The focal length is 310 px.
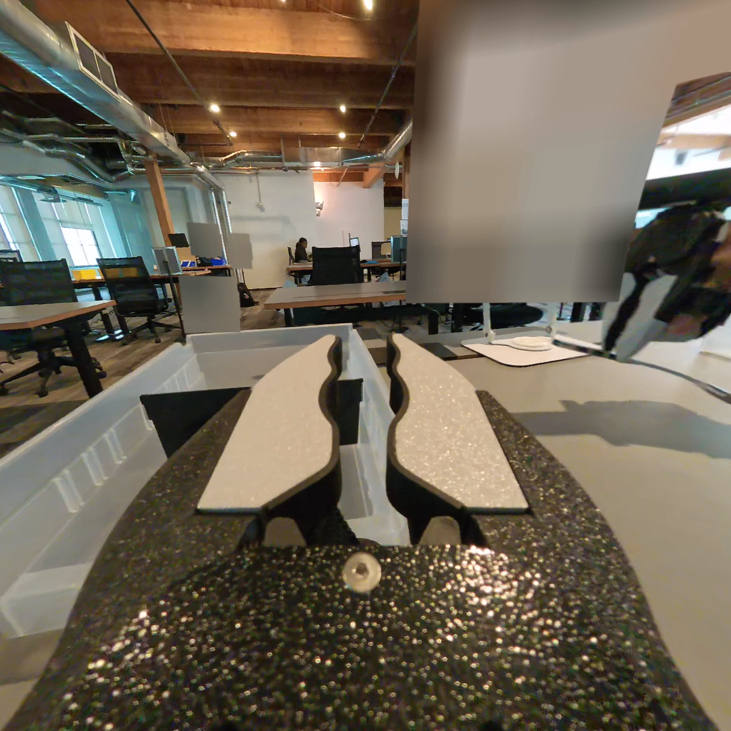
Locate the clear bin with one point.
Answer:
[99, 427]

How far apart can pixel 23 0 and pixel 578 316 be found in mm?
6055

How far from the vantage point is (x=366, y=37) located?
11.701 feet

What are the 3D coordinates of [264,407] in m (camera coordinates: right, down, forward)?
(-0.029, 0.012, 0.087)

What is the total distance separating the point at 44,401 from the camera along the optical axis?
2296mm

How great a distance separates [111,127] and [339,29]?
3.943 m

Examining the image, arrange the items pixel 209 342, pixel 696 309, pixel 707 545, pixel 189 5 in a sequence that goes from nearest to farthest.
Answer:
pixel 707 545 → pixel 696 309 → pixel 209 342 → pixel 189 5

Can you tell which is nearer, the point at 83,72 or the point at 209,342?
the point at 209,342

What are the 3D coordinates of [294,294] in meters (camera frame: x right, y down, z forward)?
(-0.462, -0.465, 2.007)

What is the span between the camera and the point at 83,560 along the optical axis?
0.191 m

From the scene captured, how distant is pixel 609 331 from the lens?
339 mm

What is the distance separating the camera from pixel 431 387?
95 mm

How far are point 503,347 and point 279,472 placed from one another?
1.995 feet

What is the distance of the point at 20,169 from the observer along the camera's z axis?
4919 millimetres

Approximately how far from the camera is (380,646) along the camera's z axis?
4.1 centimetres

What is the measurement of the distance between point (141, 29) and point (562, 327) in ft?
16.839

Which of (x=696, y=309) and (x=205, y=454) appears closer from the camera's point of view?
(x=205, y=454)

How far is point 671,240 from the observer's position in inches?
11.30
